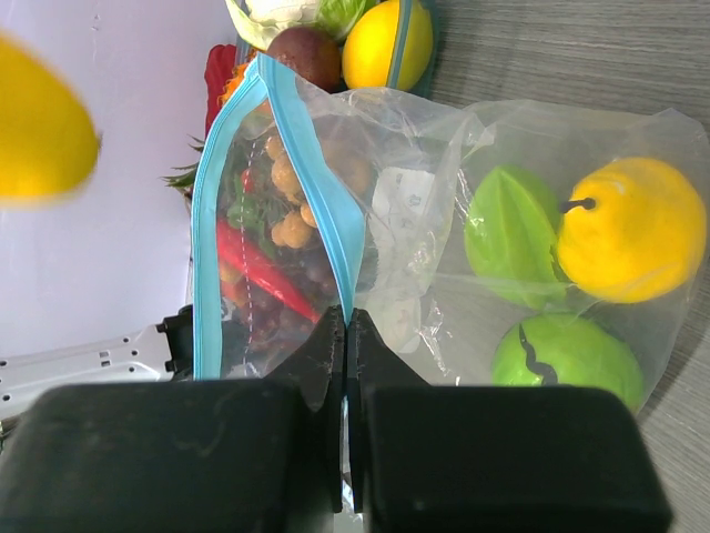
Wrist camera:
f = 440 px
- The spot at (x=485, y=89) from the spot at (x=98, y=234), distance?
(A) 36 cm
(B) 65 cm
- (B) 65 cm
- Please tell me the depth of the spot at (x=143, y=210) as seen from the camera.
(A) 29 cm
(B) 73 cm
(C) 46 cm
- (B) 73 cm
- Tell me how far it is between the spot at (x=143, y=210) and the spot at (x=132, y=257).
(A) 6 cm
(B) 9 cm
- (B) 9 cm
